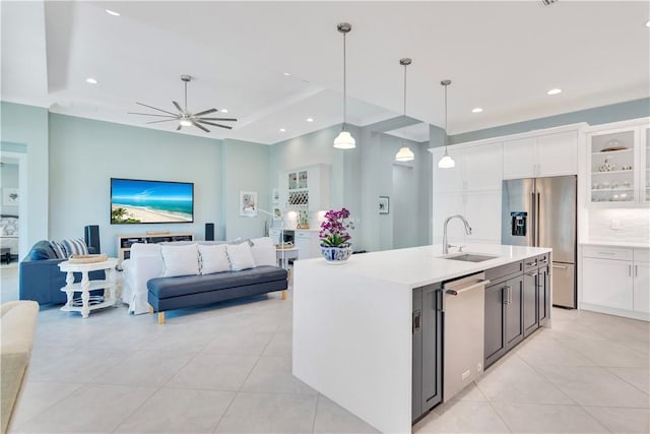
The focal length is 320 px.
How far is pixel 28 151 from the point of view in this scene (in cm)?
569

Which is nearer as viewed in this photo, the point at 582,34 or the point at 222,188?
the point at 582,34

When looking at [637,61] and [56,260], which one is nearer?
[637,61]

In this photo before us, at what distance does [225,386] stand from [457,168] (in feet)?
15.0

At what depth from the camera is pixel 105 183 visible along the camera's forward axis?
22.5 feet

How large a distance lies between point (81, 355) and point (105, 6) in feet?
9.38

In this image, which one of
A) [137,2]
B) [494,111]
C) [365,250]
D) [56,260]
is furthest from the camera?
[365,250]

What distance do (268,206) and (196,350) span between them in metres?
6.18

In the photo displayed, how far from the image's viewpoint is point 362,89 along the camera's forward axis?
4.08 meters

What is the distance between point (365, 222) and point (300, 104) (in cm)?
278

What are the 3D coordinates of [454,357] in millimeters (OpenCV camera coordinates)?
(838, 907, 2086)

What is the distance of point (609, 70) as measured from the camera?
11.5 feet

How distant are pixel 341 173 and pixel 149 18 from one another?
4.54 meters

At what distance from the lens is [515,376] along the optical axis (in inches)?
96.3

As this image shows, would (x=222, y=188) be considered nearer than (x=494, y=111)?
No

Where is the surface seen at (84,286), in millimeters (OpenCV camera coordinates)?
(-2838, 816, 3807)

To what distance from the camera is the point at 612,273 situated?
3.90m

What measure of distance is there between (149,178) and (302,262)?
6425 mm

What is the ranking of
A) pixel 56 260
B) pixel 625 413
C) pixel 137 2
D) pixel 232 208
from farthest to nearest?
1. pixel 232 208
2. pixel 56 260
3. pixel 137 2
4. pixel 625 413

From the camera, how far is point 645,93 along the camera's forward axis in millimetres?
4020

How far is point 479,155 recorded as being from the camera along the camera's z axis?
4977mm

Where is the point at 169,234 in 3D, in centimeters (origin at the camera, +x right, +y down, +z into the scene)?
(-361, 40, 746)

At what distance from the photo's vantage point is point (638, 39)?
291 centimetres
